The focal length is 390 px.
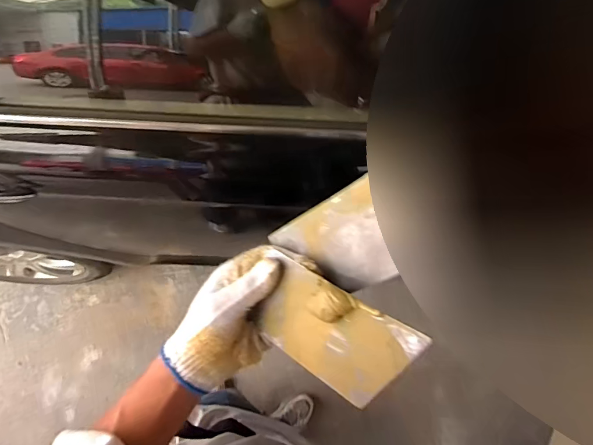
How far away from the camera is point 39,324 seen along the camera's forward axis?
1445mm

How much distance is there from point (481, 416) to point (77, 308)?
5.037ft

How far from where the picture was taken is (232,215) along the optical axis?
139.3cm

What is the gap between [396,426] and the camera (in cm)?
140.8

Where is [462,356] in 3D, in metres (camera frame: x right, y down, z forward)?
(0.586, 0.476, 1.436)

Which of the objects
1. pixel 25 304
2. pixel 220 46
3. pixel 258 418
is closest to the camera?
pixel 258 418

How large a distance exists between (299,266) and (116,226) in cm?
131.7

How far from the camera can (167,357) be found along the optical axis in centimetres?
33.3

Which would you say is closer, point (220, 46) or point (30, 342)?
point (220, 46)

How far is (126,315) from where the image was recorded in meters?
1.471

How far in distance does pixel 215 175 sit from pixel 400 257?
784mm

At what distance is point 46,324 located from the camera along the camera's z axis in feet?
4.742

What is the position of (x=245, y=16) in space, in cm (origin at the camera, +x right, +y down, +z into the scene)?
(-11.5, -45.7, 86.0)

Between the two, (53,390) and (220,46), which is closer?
(220,46)

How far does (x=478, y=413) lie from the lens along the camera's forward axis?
1.420m

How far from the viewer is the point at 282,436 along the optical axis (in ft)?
1.910

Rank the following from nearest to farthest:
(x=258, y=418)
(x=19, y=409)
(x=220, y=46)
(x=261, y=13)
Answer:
(x=258, y=418) → (x=261, y=13) → (x=220, y=46) → (x=19, y=409)

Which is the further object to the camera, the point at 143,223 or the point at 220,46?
the point at 143,223

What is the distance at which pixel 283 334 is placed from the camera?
325mm

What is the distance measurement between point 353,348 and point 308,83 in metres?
0.661

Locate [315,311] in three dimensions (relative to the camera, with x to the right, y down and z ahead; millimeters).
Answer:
(13, 66, 288)

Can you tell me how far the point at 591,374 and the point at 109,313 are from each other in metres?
1.494

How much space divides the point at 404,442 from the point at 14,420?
4.515ft
